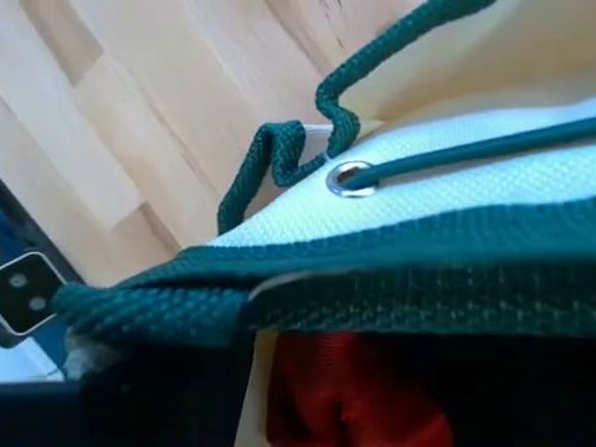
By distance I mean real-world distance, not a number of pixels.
The vector from the spot at (203, 60) to the spot at (90, 155) has a length of 0.10 m.
Of the spot at (15, 98) and the spot at (203, 60), the one in front from the camera's view is the spot at (203, 60).
The spot at (90, 155) sits 0.23 m from the camera.
The spot at (258, 42) lies at roughly 0.17 m from the camera.
Between the spot at (35, 85) and the spot at (107, 267), the one lying at greater depth is the spot at (107, 267).
The image puts the spot at (139, 158) at a depth of 0.22 m.
The actual distance between the spot at (15, 98) and the spot at (139, 158) is close to 0.09 m.
The straight-line distance between the spot at (107, 267) and the spot at (35, 85) is 0.12 m.
